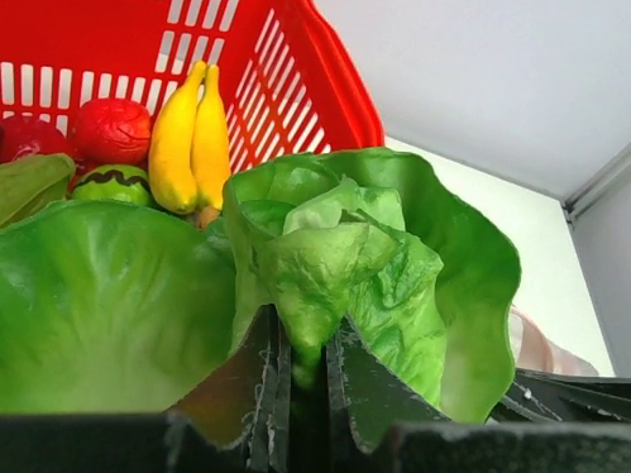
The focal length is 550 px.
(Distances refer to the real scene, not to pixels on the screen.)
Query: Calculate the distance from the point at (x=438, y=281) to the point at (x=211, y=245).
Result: 0.07 meters
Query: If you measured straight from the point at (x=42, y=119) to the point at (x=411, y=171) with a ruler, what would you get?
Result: 0.42 meters
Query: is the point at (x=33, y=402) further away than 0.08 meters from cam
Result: Yes
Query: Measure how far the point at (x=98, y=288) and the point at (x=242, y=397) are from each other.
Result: 0.08 meters
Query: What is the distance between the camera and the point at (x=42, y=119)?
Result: 0.48 meters
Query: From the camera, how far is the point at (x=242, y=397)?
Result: 0.08 meters
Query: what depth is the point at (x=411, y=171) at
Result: 0.16 meters
